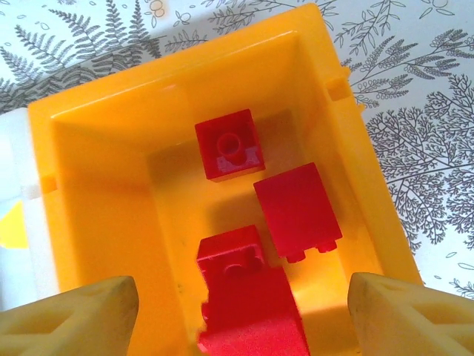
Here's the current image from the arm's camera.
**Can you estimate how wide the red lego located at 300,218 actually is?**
3 centimetres

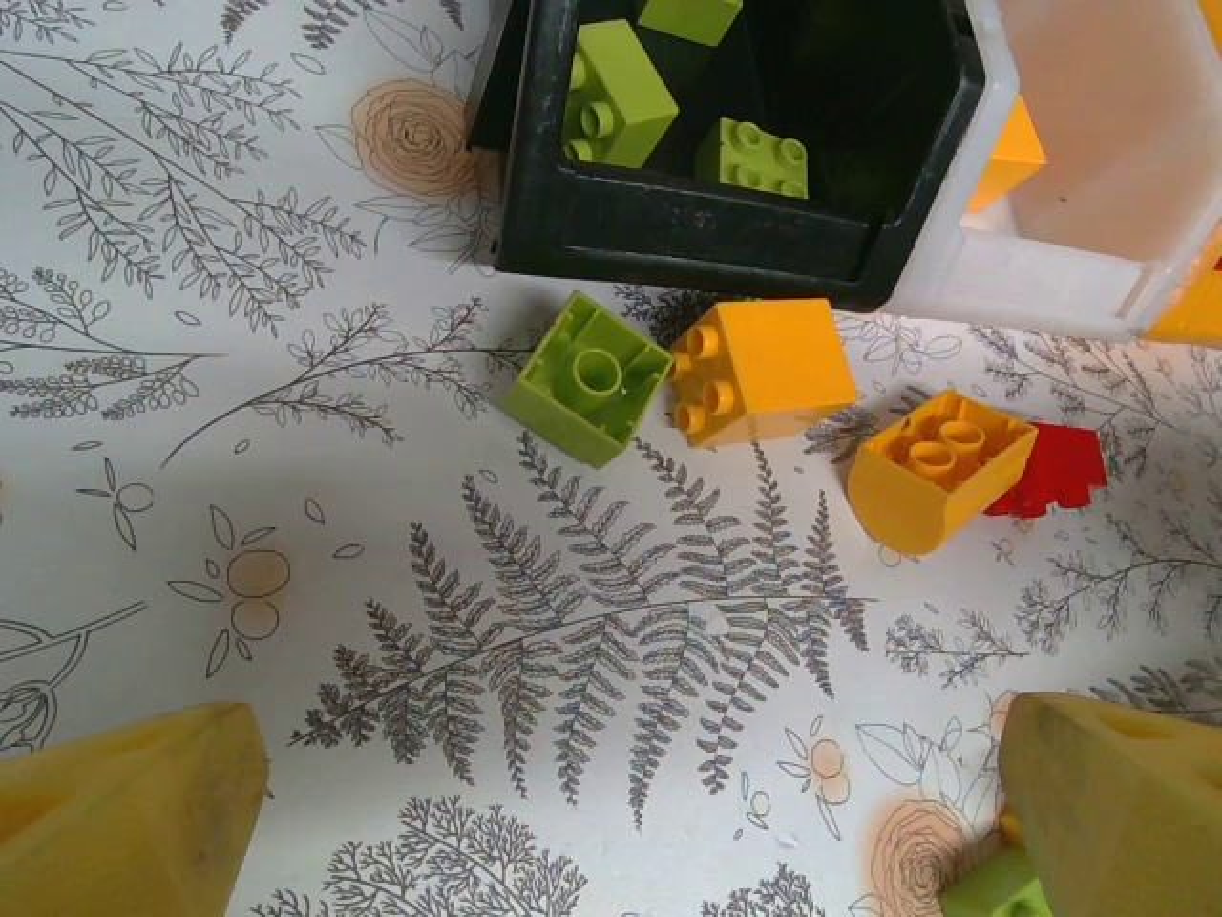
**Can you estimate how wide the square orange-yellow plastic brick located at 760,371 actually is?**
5 centimetres

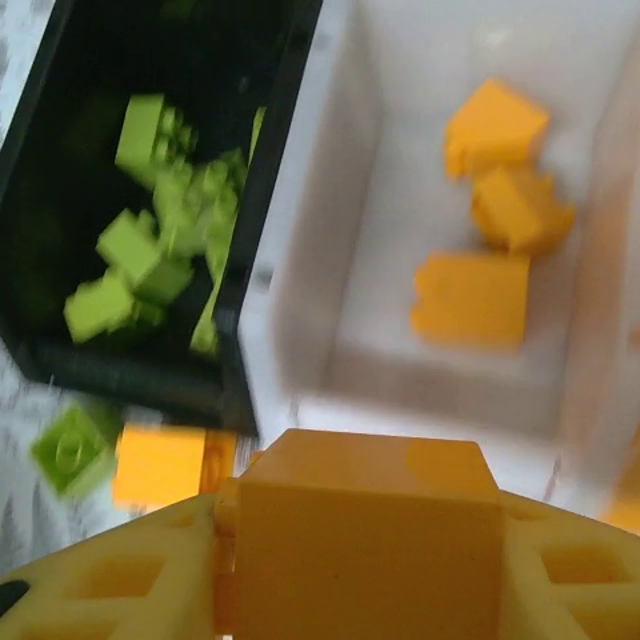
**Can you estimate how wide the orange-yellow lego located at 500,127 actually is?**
4 centimetres

